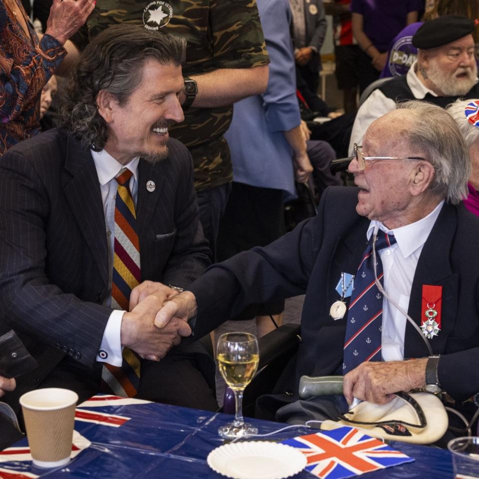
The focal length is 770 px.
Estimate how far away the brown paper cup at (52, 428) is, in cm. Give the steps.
Opposite edges: (48, 388), (48, 468)
Real size ≈ 15.2 cm
Size in the image = 468 - 388 = 80 px
Depth = focal length · real size / size in the image = 770 · 15.2 / 80 = 146.3 cm
